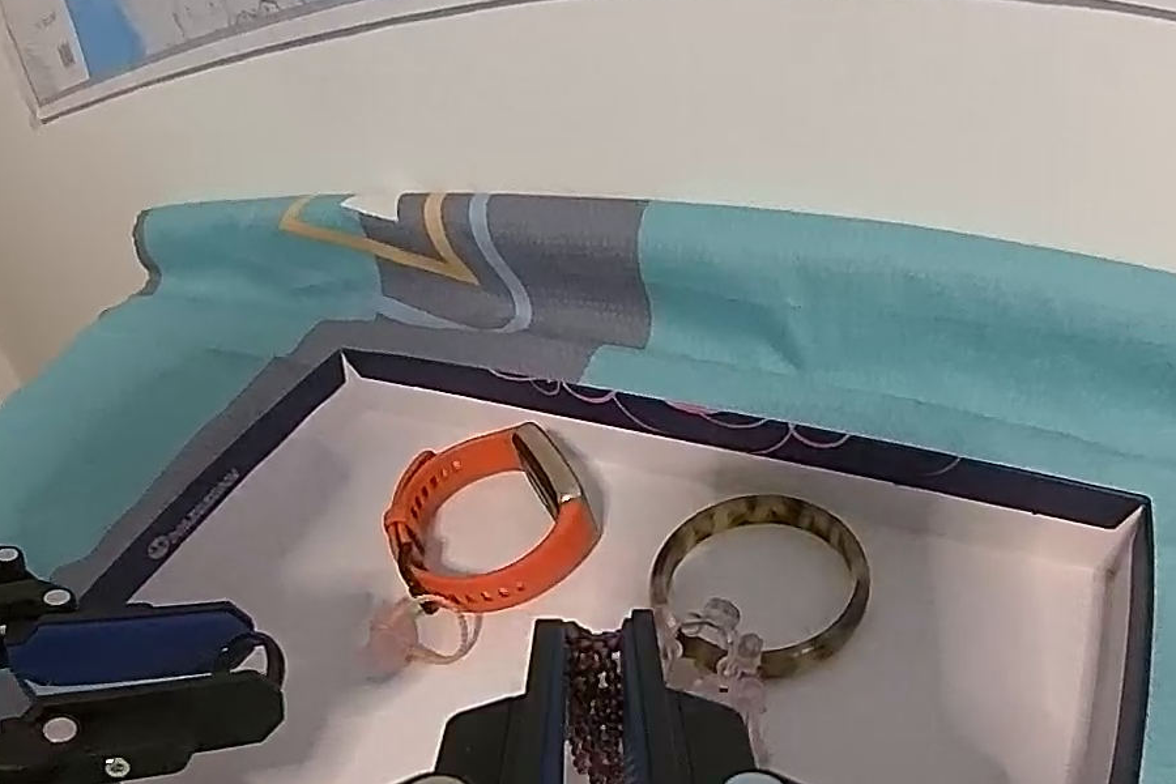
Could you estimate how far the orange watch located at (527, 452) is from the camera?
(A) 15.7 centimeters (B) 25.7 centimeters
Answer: (B) 25.7 centimeters
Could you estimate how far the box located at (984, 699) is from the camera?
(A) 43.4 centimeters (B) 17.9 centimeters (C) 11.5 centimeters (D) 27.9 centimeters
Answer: (B) 17.9 centimeters
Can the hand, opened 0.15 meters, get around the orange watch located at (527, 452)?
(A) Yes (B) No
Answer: (A) Yes
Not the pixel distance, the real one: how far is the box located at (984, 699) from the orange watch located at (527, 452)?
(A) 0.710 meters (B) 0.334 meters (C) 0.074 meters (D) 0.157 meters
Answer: (D) 0.157 meters
